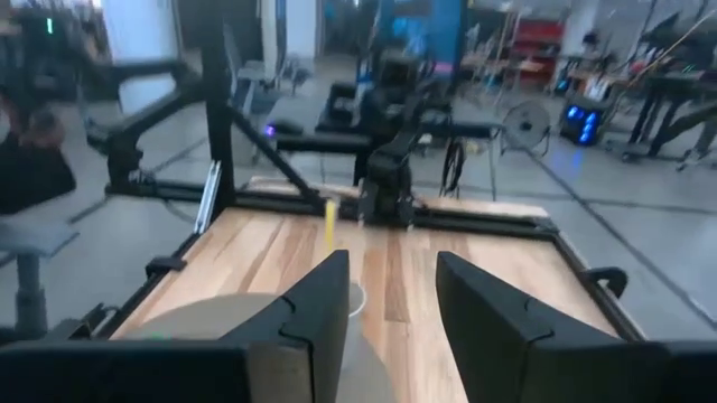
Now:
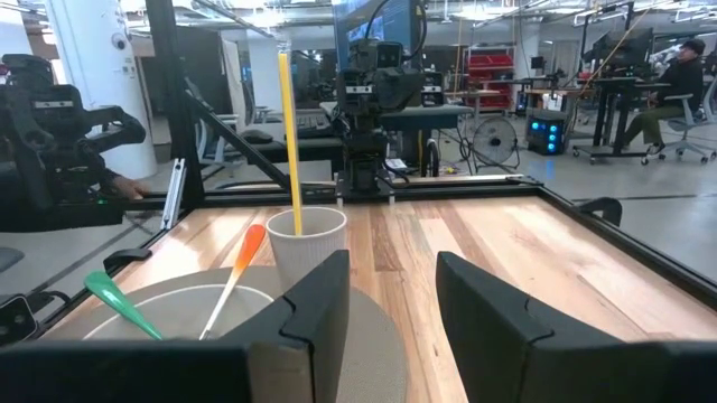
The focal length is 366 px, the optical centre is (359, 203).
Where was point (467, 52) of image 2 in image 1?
[516, 19]
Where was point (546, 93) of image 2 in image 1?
[591, 78]
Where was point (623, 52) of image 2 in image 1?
[688, 44]
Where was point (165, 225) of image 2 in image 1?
[198, 229]
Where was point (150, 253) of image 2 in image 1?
[185, 263]
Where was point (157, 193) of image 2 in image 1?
[192, 186]
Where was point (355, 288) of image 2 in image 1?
[364, 338]
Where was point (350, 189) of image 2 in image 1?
[372, 211]
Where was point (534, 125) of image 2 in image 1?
[571, 113]
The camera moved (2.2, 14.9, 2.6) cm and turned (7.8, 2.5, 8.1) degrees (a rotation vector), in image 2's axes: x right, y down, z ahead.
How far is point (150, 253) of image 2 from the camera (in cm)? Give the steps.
In image 1: (185, 263)
Lens distortion: small
Without the rotation = (185, 263) rotated by (-7.8, -2.5, -8.1) degrees = (173, 344)
Parallax in y = 344 - 253 = 91 px
Pixels from centre = 344 - 203 = 141 px
Depth = (focal length · move down - pixels from centre · move ahead) / parallax = (366 · 14.9 - 141 · 2.6) / 91 = (5453.4 - 366.6) / 91 = 5086.8 / 91 = 55.9 cm
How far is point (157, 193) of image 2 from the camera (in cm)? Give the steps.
In image 1: (192, 186)
Lens distortion: small
Without the rotation = (192, 186) rotated by (-7.8, -2.5, -8.1) degrees = (174, 262)
Parallax in y = 262 - 193 = 69 px
Pixels from centre = 262 - 203 = 59 px
Depth = (focal length · move down - pixels from centre · move ahead) / parallax = (366 · 14.9 - 59 · 2.6) / 69 = (5453.4 - 153.4) / 69 = 5300 / 69 = 76.8 cm
